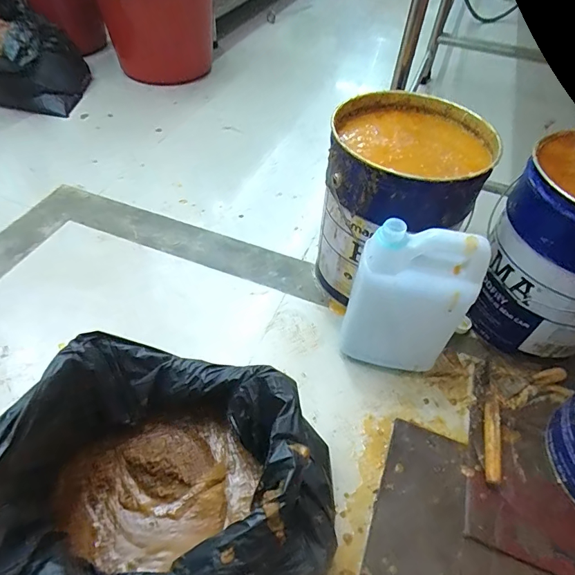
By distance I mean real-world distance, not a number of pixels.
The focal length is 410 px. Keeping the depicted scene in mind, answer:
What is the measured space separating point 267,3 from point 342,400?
242.1 centimetres

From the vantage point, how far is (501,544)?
0.598 metres

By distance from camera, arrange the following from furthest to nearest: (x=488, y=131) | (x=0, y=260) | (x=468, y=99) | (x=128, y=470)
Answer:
(x=468, y=99)
(x=0, y=260)
(x=488, y=131)
(x=128, y=470)

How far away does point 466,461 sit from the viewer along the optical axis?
71.0cm

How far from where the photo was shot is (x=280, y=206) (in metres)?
1.194

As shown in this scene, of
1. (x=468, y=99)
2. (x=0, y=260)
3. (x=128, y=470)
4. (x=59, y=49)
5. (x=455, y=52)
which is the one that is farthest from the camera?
(x=455, y=52)

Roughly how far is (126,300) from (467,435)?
29.70 inches

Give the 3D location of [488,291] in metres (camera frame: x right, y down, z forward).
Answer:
(0.405, 0.008, 0.826)

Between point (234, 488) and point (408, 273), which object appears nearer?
point (234, 488)

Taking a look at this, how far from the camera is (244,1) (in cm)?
220.3

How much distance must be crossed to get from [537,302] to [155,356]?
0.665 meters

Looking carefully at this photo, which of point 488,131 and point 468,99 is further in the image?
point 468,99

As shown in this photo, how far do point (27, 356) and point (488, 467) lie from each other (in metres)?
0.877

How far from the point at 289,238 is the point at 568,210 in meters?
0.666

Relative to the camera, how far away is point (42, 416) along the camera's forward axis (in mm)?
456

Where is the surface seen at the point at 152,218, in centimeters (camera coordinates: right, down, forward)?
(-36.5, -18.8, 110.5)

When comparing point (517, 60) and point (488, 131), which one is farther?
point (517, 60)

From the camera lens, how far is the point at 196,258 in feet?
3.332

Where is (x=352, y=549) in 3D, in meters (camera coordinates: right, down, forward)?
(0.099, 0.397, 0.621)

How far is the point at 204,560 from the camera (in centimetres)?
45.8

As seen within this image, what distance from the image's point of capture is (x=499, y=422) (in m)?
0.735

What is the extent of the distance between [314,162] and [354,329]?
0.693 meters

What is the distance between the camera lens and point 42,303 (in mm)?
894
